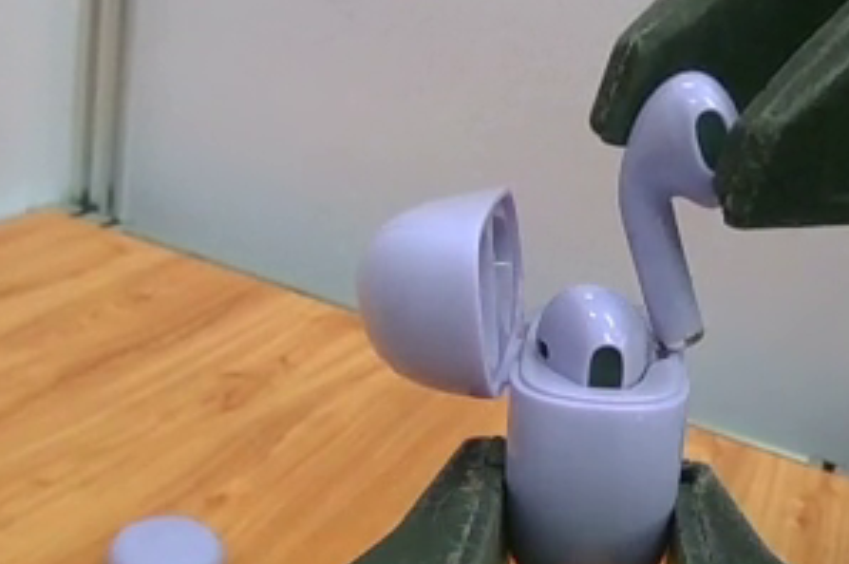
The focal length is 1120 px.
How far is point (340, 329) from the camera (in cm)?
78.7
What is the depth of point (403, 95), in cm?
85.7
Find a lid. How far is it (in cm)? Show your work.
Pixel: (440, 277)
Edge pixels: (438, 200), (438, 388)
Size in pixels = 388 - 200 = 188 px
True size ≈ 2.1 cm
Depth = focal length * true size / size in pixels = 1120 * 2.1 / 188 = 12.5 cm
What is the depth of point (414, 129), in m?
0.864
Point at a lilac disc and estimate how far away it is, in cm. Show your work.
Pixel: (160, 556)
Edge pixels: (109, 561), (220, 561)
Size in pixels = 220 - 109 = 111 px
True size ≈ 4.6 cm
Depth = focal length * true size / size in pixels = 1120 * 4.6 / 111 = 46.4 cm
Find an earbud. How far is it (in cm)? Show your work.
Pixel: (679, 129)
Edge pixels: (649, 322), (690, 72)
Size in pixels = sqrt((690 - 649)^2 + (322 - 72)^2) = 253 px
True size ≈ 2.9 cm
Depth = focal length * true size / size in pixels = 1120 * 2.9 / 253 = 12.8 cm
